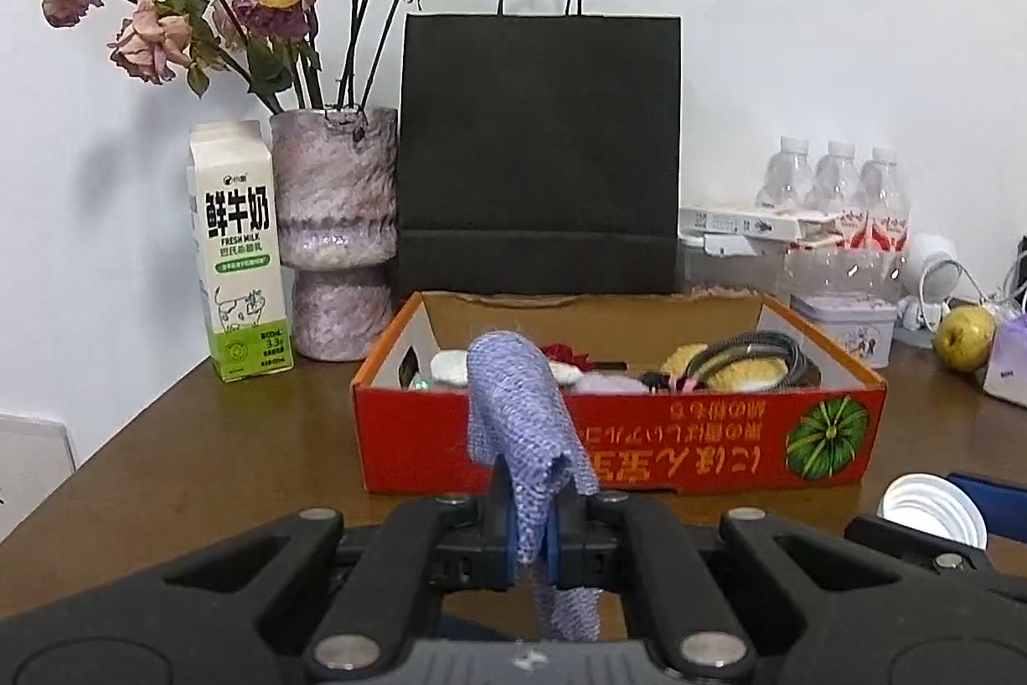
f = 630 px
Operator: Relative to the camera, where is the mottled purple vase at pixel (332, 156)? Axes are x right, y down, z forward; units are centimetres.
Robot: (-17.5, -14.0, 52.1)
